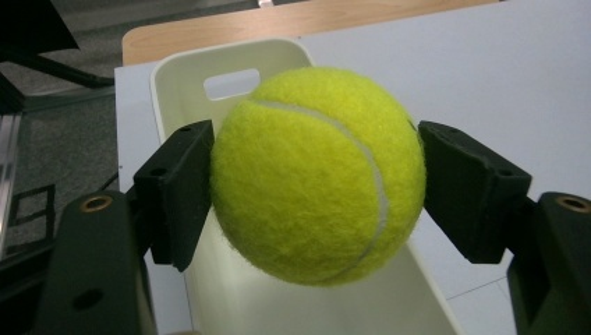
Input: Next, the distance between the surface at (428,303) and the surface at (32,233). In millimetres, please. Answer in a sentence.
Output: That's roughly 1136 millimetres.
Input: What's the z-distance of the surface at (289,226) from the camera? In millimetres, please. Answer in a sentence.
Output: The camera is 82 millimetres from the surface at (289,226).
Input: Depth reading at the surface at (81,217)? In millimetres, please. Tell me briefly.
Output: Estimated at 67 millimetres.
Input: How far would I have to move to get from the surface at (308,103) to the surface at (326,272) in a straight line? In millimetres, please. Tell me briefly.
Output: Around 48 millimetres, point to point.
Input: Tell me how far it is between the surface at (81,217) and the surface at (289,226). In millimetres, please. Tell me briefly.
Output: Just about 49 millimetres.
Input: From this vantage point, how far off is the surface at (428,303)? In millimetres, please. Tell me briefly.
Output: About 127 millimetres.
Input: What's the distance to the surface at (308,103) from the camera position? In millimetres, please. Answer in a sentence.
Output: Its depth is about 83 millimetres.
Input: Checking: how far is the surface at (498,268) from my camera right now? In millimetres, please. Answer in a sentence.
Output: The depth is 210 millimetres.
